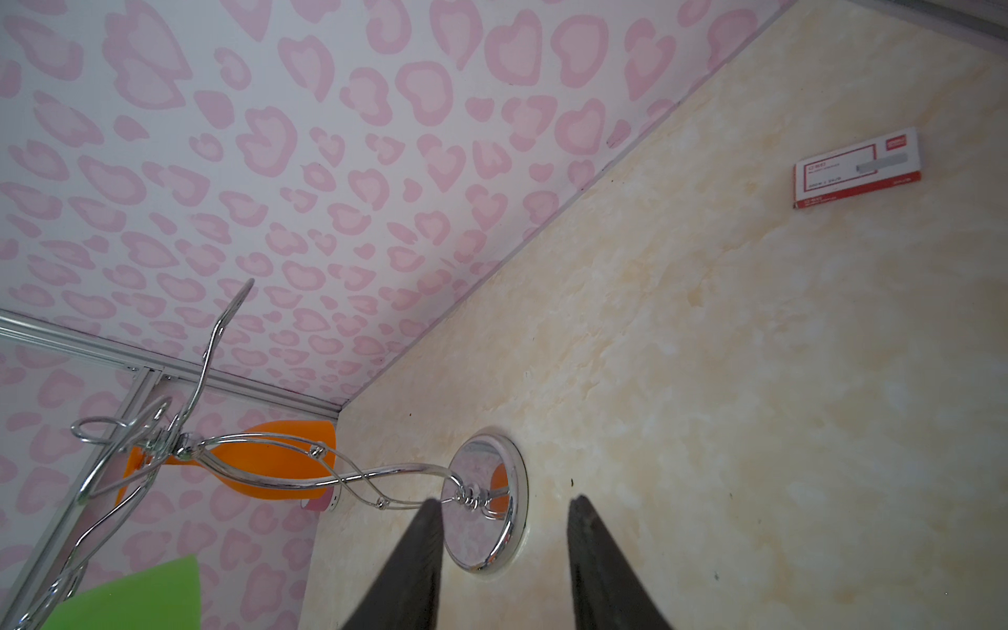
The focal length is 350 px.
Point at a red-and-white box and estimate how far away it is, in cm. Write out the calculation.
Location: (880, 163)
Endpoints: (849, 146), (860, 193)
Size in pixels = sqrt((860 - 849)^2 + (193 - 146)^2) = 48 px
True size ≈ 4.0 cm
Depth = focal length * true size / size in pixels = 350 * 4.0 / 48 = 29.2 cm
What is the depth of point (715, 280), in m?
0.334
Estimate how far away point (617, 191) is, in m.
0.476
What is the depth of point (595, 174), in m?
0.546
